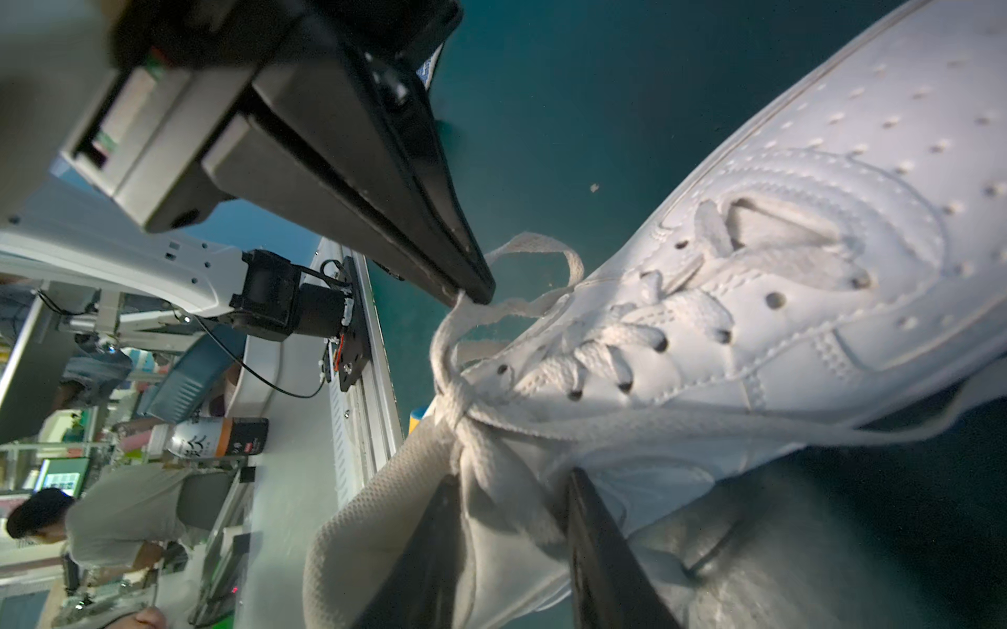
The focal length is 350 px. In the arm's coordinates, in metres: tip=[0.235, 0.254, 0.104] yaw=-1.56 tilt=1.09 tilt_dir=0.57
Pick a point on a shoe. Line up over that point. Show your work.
Shoe: at (802, 295)
Spot straight below the gripper: (502, 489)
Offset right in the picture ≈ 0.070 m
Offset up in the picture ≈ 0.038 m
Picture right, in the arm's axes = (cos(yaw), sin(yaw)) = (cos(-1.56), sin(-1.56)) = (0.011, -1.000)
Picture up, in the arm's axes = (-sin(yaw), cos(yaw)) = (1.000, 0.011)
Move = offset right · picture right + offset up · picture up = 0.070 · (0.011, -1.000) + 0.038 · (1.000, 0.011) = (0.039, -0.070) m
New position = tip + move = (0.235, 0.254) + (0.039, -0.070) = (0.274, 0.184) m
Distance to move = √(0.039² + (-0.070)²) = 0.080 m
Lined up already (within 0.02 m)? 0.080 ≥ 0.02, so no
